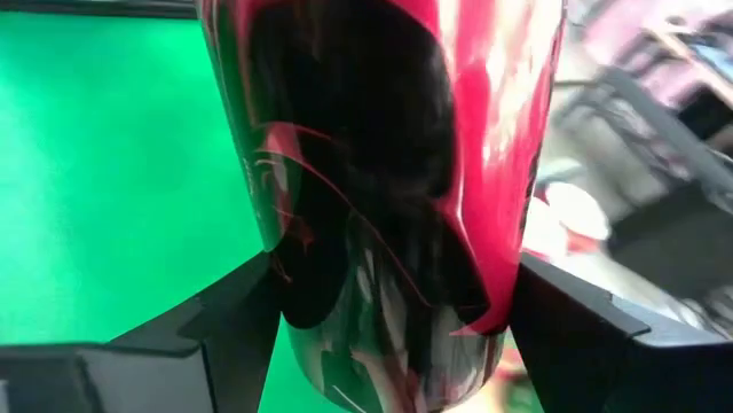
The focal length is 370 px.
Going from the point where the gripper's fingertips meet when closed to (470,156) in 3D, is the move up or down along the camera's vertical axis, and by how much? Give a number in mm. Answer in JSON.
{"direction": "up", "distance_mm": 26}

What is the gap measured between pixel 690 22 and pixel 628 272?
1652 millimetres

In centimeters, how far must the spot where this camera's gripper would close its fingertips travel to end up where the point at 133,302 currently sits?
27.8

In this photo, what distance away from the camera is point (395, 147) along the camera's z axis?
6.0cm

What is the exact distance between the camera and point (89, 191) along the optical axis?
0.328 m

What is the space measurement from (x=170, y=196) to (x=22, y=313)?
0.457ft

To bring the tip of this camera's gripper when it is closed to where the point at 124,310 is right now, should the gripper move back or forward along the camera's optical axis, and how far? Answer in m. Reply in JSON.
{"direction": "forward", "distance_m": 0.181}

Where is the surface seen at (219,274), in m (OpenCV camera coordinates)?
(-0.132, 0.065, 0.336)

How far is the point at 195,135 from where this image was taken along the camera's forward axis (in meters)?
0.406

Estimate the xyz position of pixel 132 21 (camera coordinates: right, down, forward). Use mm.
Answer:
(-291, -228, 459)

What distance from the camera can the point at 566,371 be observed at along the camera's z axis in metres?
0.075

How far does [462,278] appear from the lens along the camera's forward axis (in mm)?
74

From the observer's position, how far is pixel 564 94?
8.933 feet

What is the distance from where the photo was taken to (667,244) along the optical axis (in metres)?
1.915

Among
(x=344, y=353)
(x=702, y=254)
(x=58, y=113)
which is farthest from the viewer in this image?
(x=702, y=254)

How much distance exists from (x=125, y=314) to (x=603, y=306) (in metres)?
0.327

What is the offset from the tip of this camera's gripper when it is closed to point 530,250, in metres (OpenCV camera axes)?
(0.112, 0.016, 0.163)

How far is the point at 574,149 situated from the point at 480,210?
2.757 meters

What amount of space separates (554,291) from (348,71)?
6.2 centimetres

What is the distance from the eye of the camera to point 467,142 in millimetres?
62

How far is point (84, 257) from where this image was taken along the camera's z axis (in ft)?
0.978

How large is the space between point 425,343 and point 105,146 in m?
0.392

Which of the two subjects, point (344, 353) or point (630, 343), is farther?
point (344, 353)

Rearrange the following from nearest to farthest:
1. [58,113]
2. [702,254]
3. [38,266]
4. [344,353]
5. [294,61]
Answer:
1. [294,61]
2. [344,353]
3. [38,266]
4. [58,113]
5. [702,254]

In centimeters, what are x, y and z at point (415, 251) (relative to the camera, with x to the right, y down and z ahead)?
(0.9, 0.9, 6.9)

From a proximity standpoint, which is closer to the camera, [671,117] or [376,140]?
[376,140]

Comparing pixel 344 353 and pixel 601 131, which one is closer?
pixel 344 353
